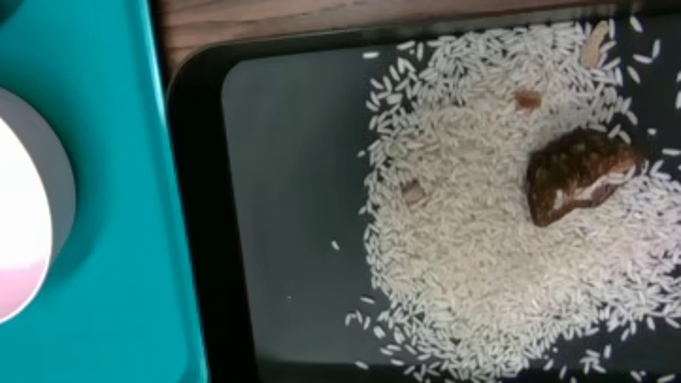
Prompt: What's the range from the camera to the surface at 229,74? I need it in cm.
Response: 26.0

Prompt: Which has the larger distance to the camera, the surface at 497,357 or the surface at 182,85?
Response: surface at 497,357

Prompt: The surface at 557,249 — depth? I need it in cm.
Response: 26.6

